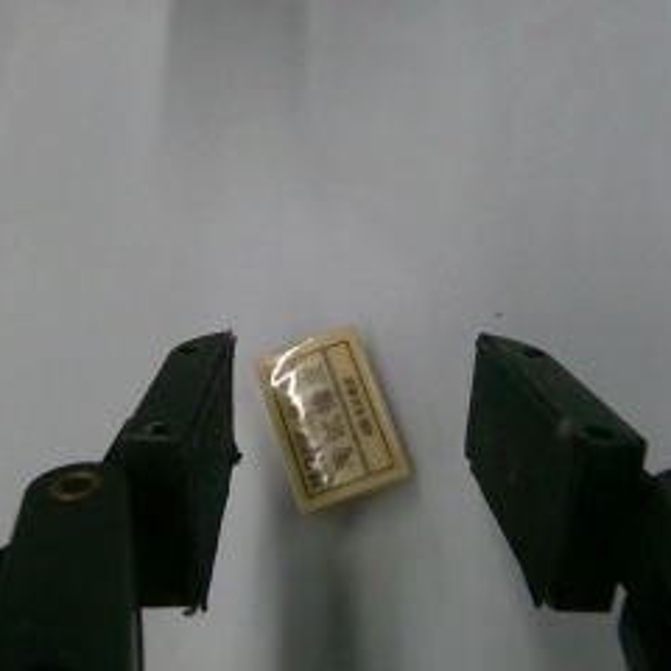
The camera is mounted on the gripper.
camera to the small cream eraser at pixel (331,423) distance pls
0.12 m
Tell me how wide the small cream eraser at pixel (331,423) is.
0.02 m
